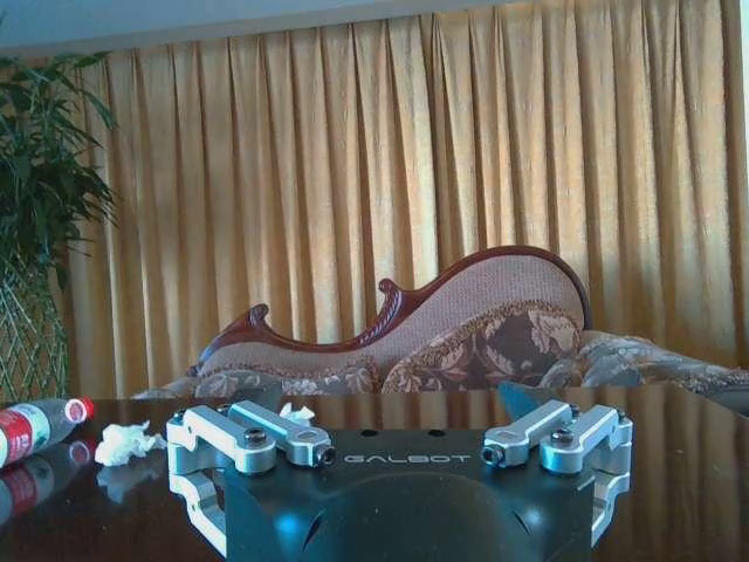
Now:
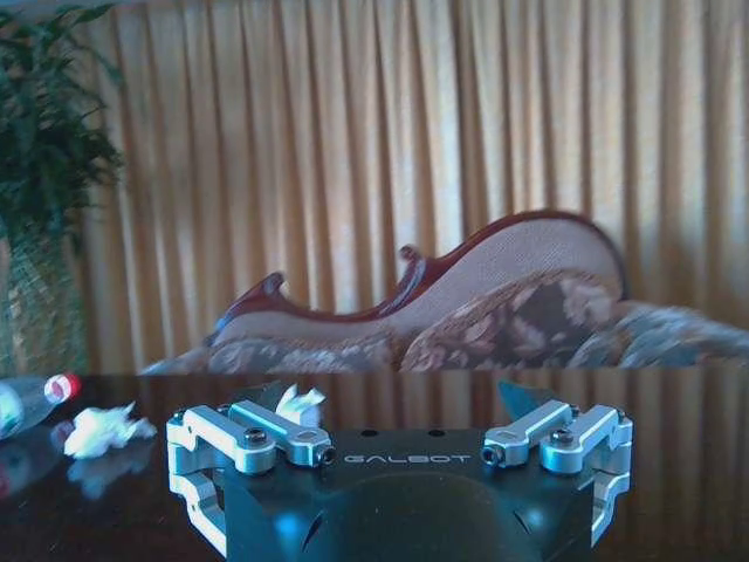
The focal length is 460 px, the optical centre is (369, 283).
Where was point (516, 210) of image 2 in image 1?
[487, 246]
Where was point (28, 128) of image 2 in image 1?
[22, 165]
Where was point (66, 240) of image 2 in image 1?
[53, 272]
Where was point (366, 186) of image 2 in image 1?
[347, 222]
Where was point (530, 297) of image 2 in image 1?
[500, 328]
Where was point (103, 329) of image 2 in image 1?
[84, 361]
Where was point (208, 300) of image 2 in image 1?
[192, 331]
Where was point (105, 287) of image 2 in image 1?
[88, 318]
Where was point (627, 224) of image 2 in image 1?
[589, 259]
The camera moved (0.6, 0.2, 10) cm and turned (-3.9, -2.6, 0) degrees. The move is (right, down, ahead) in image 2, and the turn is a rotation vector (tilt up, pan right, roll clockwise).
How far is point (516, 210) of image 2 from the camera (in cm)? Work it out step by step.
Match in image 1: (487, 246)
Lens distortion: small
Without the rotation = (487, 246) rotated by (3.9, 2.6, 0) degrees = (511, 214)
Disparity in x = 511 - 516 = -5 px, too small to triangulate
Depth ≈ 229.3 cm
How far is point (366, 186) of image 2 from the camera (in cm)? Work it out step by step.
Match in image 1: (347, 222)
Lens distortion: small
Without the rotation = (347, 222) rotated by (3.9, 2.6, 0) degrees = (368, 190)
Disparity in y = 190 - 186 = 4 px, too small to triangulate
Depth ≈ 236.1 cm
